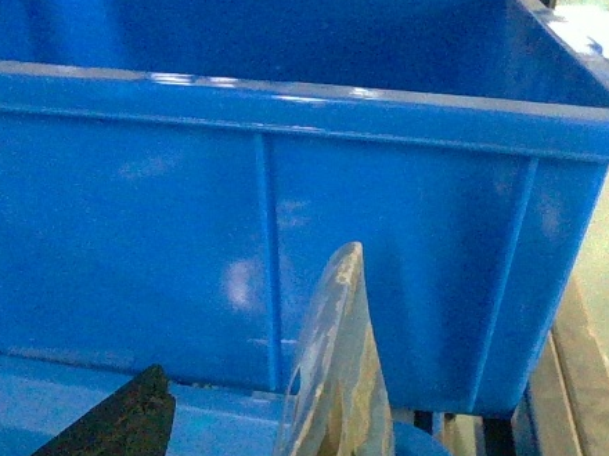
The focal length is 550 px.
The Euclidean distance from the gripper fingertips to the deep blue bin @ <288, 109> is 5 inches.
